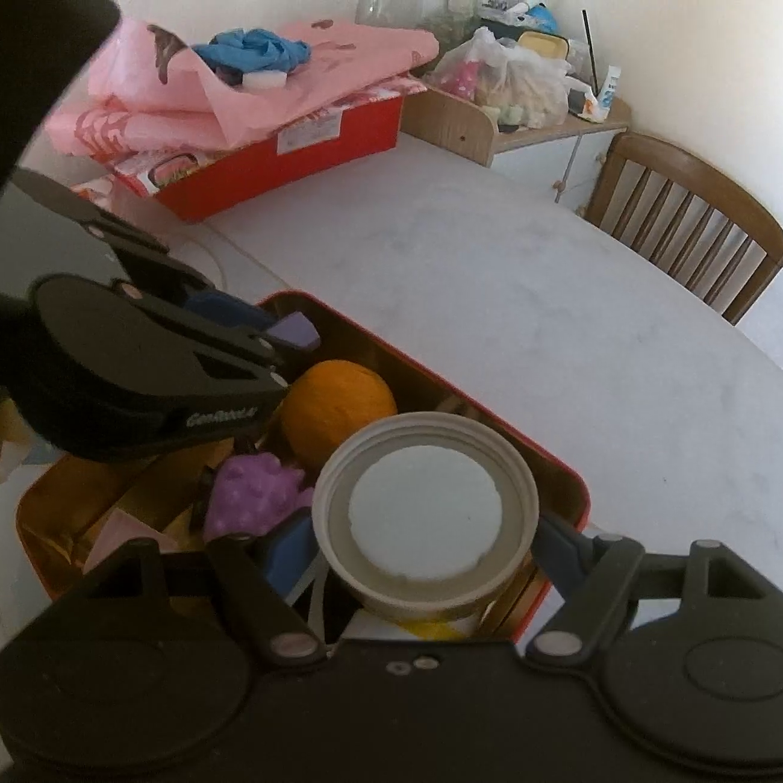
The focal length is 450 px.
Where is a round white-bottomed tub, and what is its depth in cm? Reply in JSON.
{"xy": [425, 518], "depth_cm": 12.7}
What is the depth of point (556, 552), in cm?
11.0
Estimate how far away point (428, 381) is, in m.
0.199
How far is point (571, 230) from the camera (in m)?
0.418
